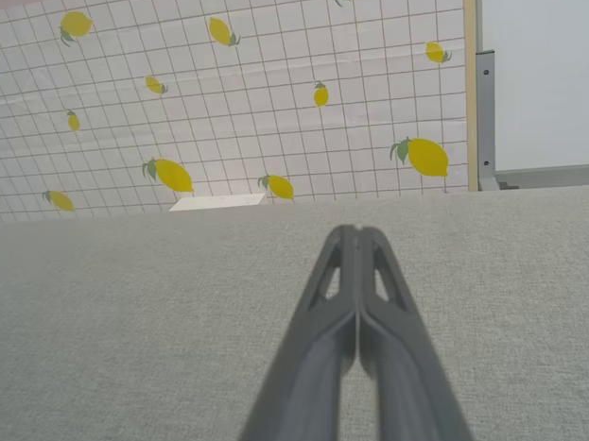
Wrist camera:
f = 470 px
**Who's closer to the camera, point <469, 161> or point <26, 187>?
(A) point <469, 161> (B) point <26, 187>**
(A) point <469, 161>

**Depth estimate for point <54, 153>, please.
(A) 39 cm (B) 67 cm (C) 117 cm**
(C) 117 cm

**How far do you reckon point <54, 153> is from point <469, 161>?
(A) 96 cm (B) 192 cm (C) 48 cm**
(A) 96 cm

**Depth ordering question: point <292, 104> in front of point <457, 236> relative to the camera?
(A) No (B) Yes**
(A) No

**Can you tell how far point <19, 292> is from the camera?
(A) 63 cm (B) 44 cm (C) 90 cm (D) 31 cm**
(B) 44 cm

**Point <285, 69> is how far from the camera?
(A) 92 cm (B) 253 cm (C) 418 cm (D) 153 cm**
(A) 92 cm

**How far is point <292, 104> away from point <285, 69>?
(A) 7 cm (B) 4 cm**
(A) 7 cm

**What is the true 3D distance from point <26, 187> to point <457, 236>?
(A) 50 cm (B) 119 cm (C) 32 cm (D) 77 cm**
(B) 119 cm

